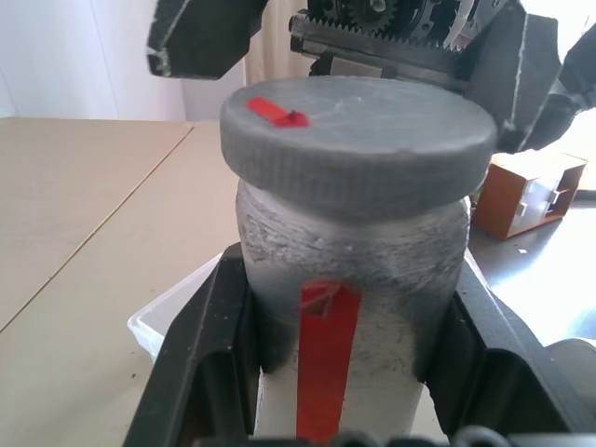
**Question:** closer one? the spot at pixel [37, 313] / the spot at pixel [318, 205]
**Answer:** Between the spot at pixel [318, 205] and the spot at pixel [37, 313], the nearer to the camera turns out to be the spot at pixel [318, 205].

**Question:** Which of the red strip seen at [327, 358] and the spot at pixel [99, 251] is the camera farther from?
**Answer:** When the red strip seen at [327, 358] and the spot at pixel [99, 251] are compared by camera distance, the farther is the spot at pixel [99, 251].

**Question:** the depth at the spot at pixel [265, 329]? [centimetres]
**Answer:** The distance between the lens and the spot at pixel [265, 329] is 7.2cm.

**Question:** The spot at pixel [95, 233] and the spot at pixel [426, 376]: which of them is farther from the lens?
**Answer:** Of the spot at pixel [95, 233] and the spot at pixel [426, 376], the more distant from the viewpoint is the spot at pixel [95, 233].

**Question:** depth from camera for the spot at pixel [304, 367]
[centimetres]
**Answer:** From the viewpoint of this photo, the spot at pixel [304, 367] is 6.8cm away.

